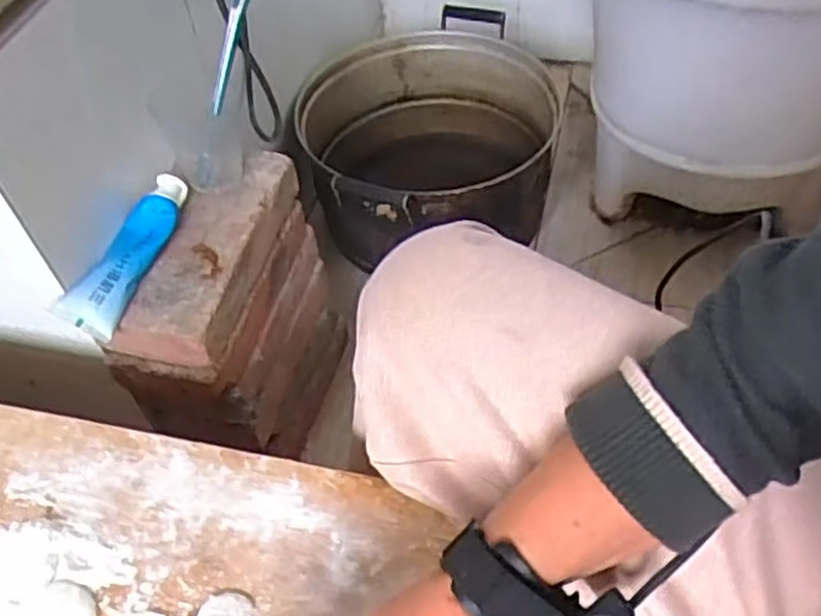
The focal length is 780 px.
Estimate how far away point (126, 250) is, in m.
0.665
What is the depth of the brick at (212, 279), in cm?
73.0
